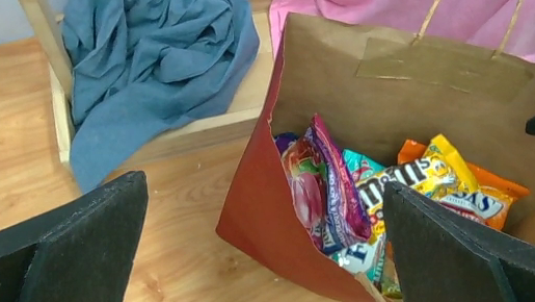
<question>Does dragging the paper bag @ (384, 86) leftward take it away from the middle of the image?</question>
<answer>No</answer>
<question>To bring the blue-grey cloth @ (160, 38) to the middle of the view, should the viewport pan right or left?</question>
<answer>Left</answer>
